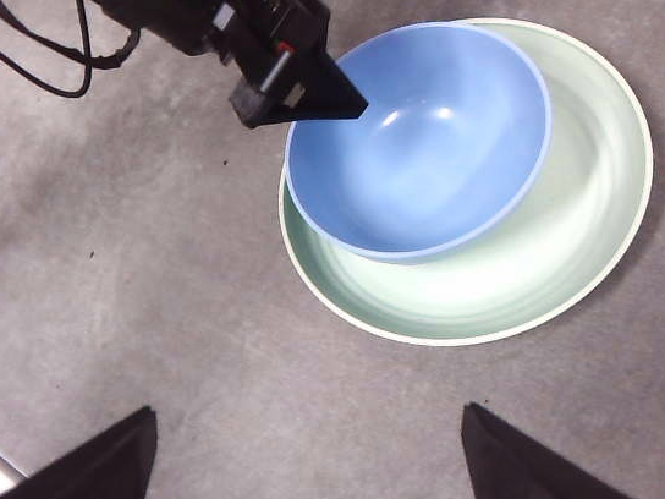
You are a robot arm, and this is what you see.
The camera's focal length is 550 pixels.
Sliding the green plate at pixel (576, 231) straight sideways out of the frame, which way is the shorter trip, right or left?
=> Right
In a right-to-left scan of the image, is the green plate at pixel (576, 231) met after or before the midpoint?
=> Before
